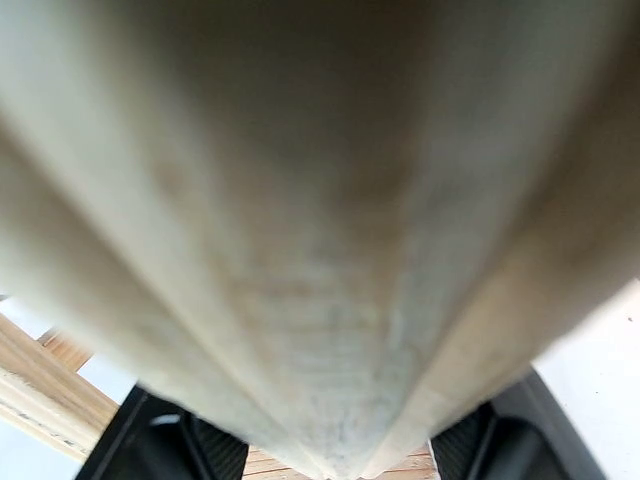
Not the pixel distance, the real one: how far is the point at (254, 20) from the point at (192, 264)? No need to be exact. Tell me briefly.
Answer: Somewhere around 3 cm.
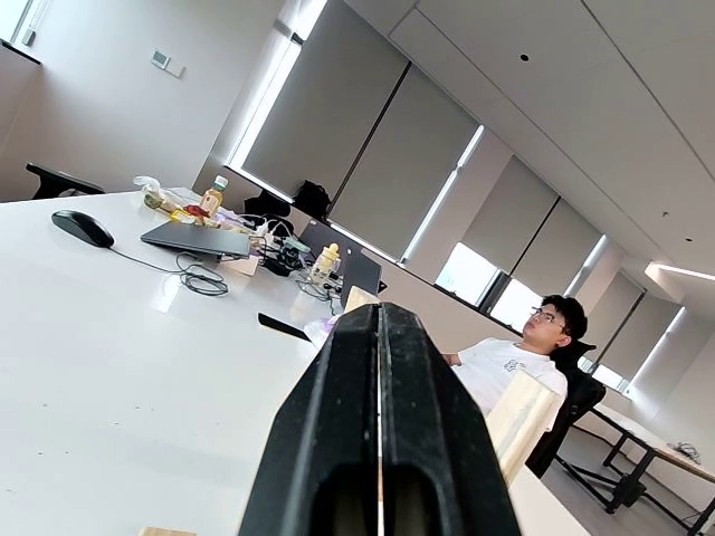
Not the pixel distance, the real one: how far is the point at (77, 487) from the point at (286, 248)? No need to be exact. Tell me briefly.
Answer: Somewhere around 123 cm.
